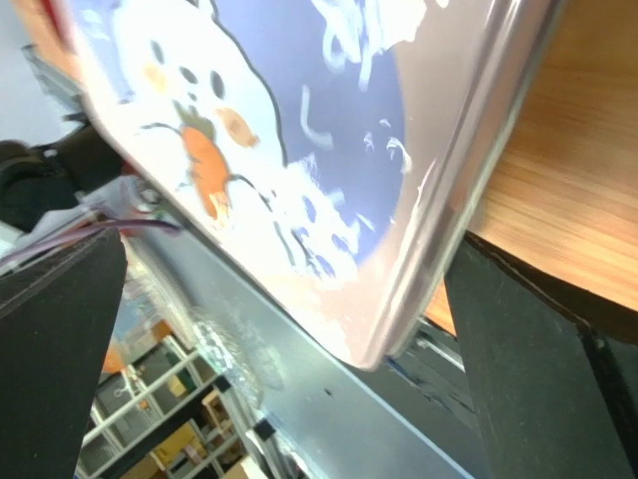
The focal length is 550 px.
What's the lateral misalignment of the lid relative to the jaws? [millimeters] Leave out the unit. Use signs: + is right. 10
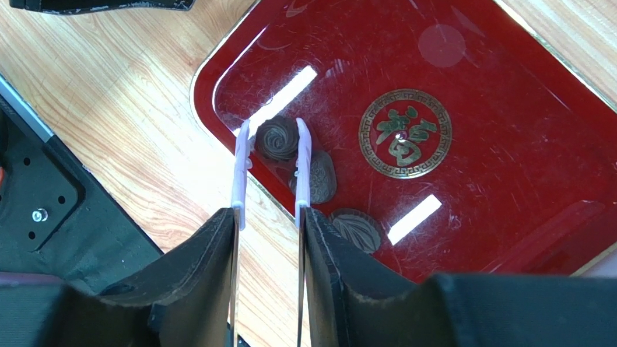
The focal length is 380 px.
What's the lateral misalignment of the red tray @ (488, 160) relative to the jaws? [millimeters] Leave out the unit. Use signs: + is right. 134
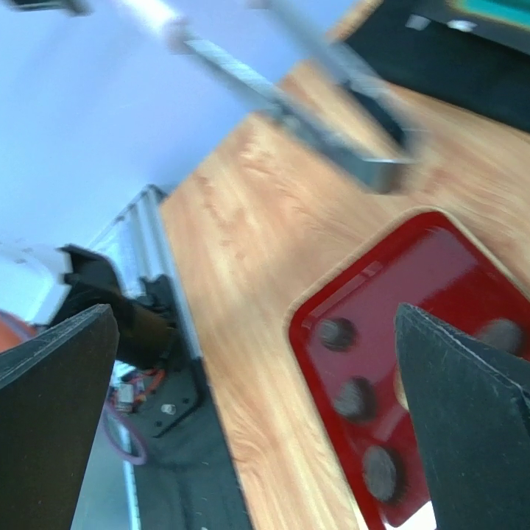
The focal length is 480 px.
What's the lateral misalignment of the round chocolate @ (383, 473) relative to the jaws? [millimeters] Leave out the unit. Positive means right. 84
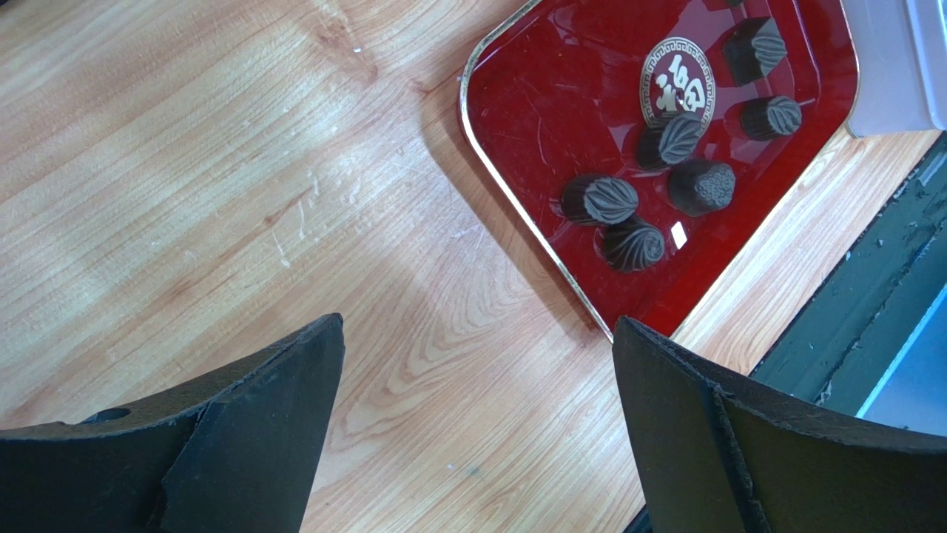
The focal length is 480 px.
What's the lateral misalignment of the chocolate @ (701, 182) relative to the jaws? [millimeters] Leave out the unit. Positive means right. 112
